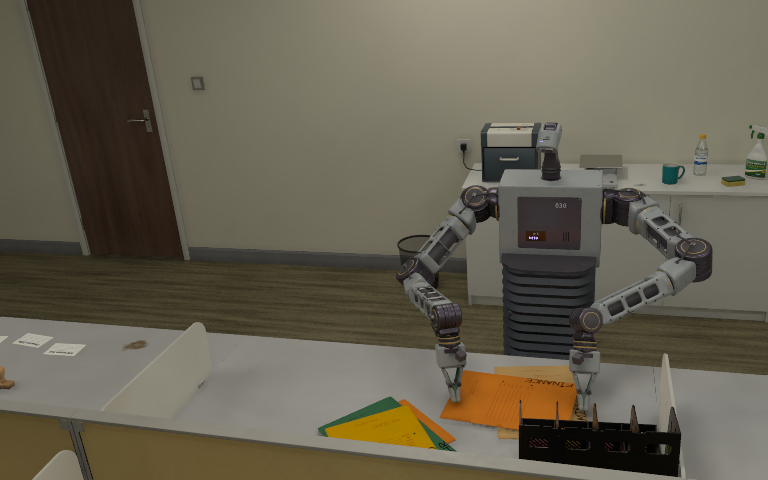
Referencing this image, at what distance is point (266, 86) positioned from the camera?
4.541 metres

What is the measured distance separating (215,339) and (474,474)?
53.59 inches

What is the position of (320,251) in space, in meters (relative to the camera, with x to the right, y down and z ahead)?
(-0.425, 0.077, 4.904)

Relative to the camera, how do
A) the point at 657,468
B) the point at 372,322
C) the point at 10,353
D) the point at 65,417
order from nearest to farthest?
the point at 657,468 < the point at 65,417 < the point at 10,353 < the point at 372,322

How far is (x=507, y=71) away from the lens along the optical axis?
4.113 metres

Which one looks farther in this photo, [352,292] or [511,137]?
[352,292]

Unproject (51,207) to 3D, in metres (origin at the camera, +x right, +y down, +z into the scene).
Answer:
(-2.436, -0.238, 5.373)

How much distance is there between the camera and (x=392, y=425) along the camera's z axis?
6.693ft

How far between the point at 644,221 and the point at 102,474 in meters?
1.727

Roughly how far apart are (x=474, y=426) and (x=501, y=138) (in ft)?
7.094

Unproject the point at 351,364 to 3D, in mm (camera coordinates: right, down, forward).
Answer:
(-105, 403, 2377)

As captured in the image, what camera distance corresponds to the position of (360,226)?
4749 mm

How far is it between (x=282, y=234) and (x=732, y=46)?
9.498ft

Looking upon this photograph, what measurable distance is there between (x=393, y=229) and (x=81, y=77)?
231.2 centimetres

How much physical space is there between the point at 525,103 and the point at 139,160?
2.624 metres

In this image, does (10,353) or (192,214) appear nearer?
(10,353)

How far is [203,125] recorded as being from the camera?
15.640 feet

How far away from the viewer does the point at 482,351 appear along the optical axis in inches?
149.24

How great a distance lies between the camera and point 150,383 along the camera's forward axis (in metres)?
2.061

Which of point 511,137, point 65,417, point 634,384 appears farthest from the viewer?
point 511,137

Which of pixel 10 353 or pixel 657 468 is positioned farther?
pixel 10 353

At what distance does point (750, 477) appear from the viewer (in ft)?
5.809

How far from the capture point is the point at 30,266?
5332mm
